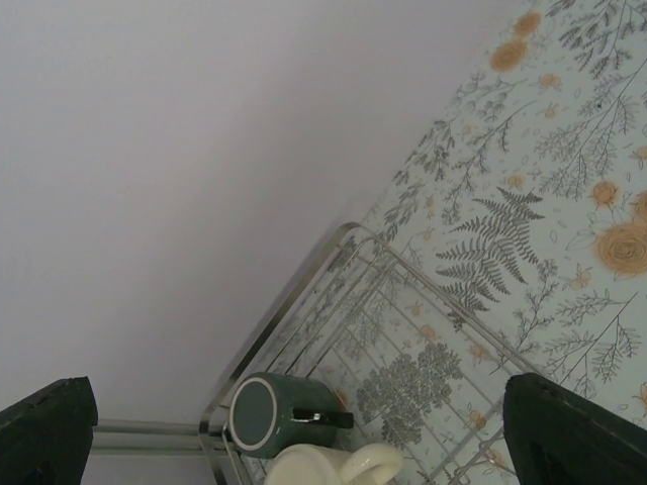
Operator: Based on the image, should the gripper go left or right to retreat from the rack at [367, 330]?
a) left
b) right
Robot: a) left
Operator: To be placed on the dark green-black mug, does the rack at [367, 330] have to go down or up in the frame?
a) up
b) down
Robot: b) down
Operator: Is a 13 cm forward movement of the gripper going to undershoot the dark green-black mug with the fingertips?
a) Yes
b) No
Robot: a) Yes
